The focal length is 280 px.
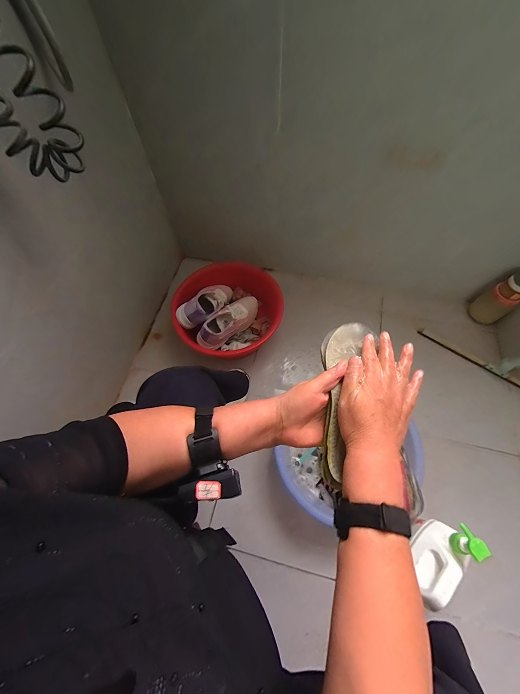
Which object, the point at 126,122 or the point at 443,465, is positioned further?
the point at 443,465

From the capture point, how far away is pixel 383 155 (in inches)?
26.58

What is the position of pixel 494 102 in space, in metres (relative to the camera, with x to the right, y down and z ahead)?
(0.458, -0.478, 0.537)

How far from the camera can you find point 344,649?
0.676 ft

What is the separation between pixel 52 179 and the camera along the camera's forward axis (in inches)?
18.23

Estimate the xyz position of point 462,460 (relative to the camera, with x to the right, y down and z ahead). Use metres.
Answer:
(0.575, 0.322, 0.783)

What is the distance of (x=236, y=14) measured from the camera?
0.571 metres

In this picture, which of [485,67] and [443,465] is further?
[443,465]

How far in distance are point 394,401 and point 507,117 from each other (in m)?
0.664

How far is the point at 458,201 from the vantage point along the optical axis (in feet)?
2.354

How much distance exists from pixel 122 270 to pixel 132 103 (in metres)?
0.401

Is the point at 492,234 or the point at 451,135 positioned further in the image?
the point at 492,234

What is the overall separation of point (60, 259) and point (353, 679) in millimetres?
757

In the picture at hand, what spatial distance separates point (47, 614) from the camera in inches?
6.46

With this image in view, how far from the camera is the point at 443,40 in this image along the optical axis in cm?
48.3

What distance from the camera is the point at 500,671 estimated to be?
59.4 centimetres

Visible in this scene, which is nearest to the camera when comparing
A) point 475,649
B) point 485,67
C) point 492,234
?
point 485,67

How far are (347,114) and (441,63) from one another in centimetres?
17.1

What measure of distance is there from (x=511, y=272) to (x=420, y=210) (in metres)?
0.353

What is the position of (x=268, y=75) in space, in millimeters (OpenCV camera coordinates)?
(23, -731, 743)

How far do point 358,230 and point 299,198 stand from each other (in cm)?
21.0

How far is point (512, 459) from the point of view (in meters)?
0.772

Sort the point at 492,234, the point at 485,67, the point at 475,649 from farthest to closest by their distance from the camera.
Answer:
the point at 492,234 → the point at 475,649 → the point at 485,67
